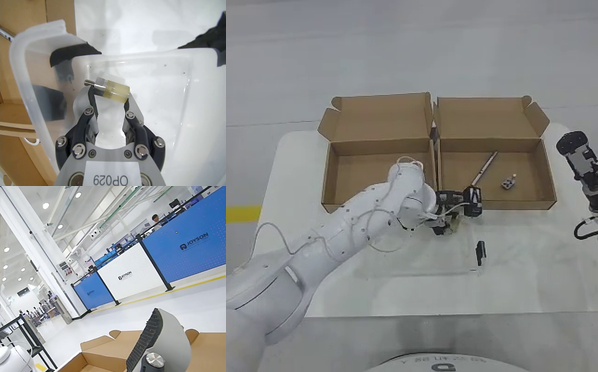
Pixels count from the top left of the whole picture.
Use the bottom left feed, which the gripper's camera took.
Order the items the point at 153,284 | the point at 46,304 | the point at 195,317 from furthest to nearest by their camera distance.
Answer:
the point at 46,304 → the point at 153,284 → the point at 195,317

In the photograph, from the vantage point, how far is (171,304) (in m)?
2.46

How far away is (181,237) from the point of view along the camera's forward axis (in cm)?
264.1

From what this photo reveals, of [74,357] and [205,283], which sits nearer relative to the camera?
[74,357]

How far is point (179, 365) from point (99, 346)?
683 millimetres

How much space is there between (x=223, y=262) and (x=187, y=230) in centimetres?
62.8

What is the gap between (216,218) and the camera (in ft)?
7.70

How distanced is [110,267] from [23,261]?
3189mm

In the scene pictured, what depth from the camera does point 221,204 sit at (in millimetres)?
2267

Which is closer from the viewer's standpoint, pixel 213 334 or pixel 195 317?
pixel 213 334

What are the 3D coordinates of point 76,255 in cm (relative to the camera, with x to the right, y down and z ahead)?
(-126.9, -82.3, 566.1)

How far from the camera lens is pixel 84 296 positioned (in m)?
3.78

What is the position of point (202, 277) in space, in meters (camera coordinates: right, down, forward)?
(1.295, -0.007, 2.760)

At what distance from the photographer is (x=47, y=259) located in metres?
3.05

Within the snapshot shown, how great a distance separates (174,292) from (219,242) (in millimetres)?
851

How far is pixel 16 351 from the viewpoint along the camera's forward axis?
1.068ft

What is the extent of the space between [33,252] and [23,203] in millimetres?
878

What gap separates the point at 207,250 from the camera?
8.361 feet

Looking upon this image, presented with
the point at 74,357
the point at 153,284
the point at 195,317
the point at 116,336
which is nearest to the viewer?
the point at 74,357

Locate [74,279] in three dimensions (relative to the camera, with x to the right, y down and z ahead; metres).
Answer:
(-0.821, 0.001, 3.428)

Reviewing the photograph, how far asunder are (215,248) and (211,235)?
187 mm

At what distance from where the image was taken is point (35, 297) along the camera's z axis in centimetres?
477.8

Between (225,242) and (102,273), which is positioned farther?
(102,273)
